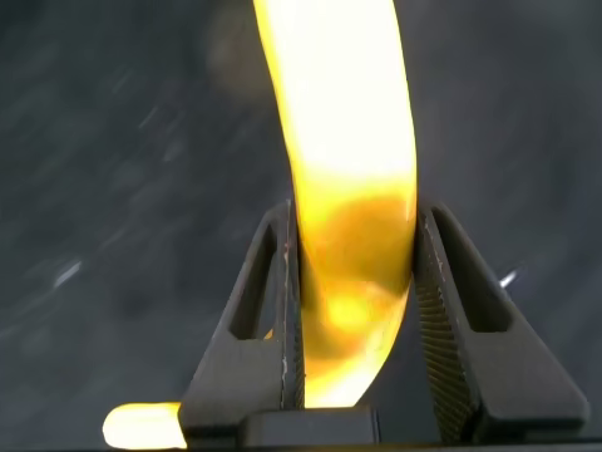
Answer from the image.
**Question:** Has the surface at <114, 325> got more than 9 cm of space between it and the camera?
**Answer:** Yes

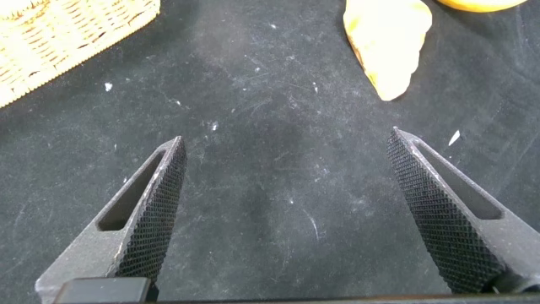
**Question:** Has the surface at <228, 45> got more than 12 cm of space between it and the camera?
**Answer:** Yes

